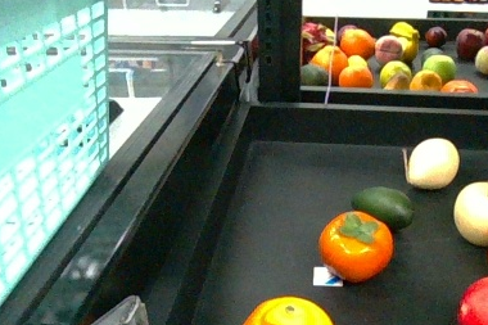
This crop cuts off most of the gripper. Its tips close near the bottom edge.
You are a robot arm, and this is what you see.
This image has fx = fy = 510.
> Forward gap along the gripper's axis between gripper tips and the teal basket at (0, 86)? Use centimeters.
23.5
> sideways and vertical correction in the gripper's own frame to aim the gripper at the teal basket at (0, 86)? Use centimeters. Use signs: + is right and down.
(-19.7, 2.2)
